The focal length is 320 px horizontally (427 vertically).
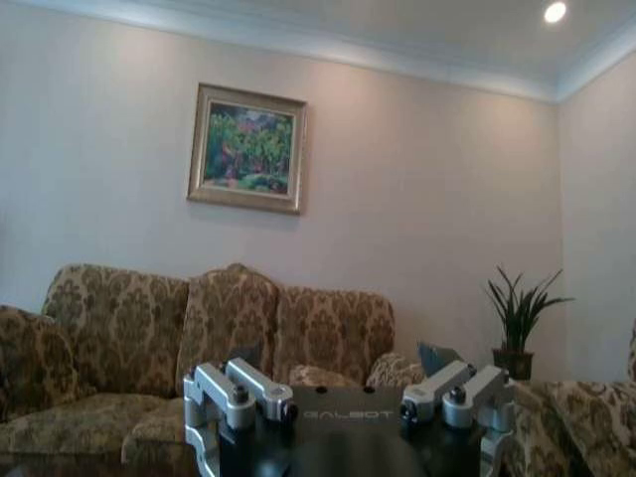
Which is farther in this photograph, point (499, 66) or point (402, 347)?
point (499, 66)

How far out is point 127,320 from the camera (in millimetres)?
1805

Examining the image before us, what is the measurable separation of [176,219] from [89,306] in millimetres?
650

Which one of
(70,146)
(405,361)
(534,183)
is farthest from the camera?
(534,183)

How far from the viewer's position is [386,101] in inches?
100.49

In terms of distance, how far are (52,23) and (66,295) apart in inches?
60.85

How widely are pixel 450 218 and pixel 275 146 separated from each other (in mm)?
1403

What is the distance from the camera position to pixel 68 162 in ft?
7.075

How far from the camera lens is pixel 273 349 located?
1.915m

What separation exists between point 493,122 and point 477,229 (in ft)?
2.357

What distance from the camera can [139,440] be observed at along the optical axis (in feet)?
3.955

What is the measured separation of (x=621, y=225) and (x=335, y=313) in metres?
2.038

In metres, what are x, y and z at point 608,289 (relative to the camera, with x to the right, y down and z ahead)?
(2.038, 0.234, 2.245)

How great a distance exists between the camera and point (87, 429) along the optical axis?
1.230m

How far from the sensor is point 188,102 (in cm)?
232.5

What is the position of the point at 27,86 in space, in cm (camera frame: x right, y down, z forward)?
(-197.7, -80.6, 218.7)

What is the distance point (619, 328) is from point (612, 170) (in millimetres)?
840

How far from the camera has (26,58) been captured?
2213mm

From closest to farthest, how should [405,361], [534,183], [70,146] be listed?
[405,361], [70,146], [534,183]

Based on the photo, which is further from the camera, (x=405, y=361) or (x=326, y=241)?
(x=326, y=241)

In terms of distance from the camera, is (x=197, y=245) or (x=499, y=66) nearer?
(x=197, y=245)

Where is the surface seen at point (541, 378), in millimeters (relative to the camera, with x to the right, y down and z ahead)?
(1698, 761, 2442)

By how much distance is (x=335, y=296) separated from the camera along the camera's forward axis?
2051 mm
